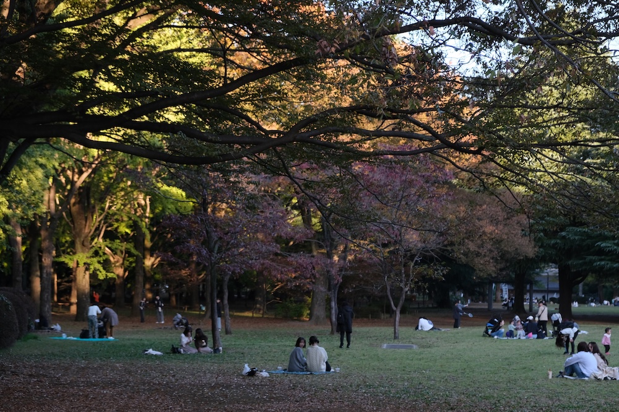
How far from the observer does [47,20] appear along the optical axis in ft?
38.8

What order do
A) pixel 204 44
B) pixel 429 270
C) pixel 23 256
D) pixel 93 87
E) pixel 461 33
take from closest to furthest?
pixel 461 33 < pixel 93 87 < pixel 204 44 < pixel 429 270 < pixel 23 256

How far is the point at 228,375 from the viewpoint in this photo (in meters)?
14.2

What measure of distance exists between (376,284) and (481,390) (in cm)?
2271

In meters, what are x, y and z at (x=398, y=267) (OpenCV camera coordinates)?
(4.22, 2.92, 33.09)

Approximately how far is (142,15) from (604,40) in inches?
271

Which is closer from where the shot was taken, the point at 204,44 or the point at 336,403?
the point at 336,403

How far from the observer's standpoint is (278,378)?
1386 centimetres

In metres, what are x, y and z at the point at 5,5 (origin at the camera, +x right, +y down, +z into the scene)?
(-4.70, -3.10, 10.85)

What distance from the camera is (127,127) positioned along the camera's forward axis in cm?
975

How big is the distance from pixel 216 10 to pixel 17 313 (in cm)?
1447

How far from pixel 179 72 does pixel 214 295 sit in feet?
35.6

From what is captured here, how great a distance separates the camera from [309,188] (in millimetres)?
12062

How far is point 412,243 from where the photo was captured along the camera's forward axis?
2700 cm

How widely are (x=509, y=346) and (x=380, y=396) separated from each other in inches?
497

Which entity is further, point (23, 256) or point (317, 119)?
point (23, 256)

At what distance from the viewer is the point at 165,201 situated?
109ft

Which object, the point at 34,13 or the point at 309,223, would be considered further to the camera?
the point at 309,223

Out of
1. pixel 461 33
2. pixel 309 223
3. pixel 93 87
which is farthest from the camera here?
pixel 309 223

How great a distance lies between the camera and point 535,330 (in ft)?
86.8

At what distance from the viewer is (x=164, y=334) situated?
93.1 ft

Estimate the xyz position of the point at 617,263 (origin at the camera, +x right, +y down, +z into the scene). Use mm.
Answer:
(16382, 3062, 37312)

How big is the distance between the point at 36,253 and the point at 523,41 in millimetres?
32280
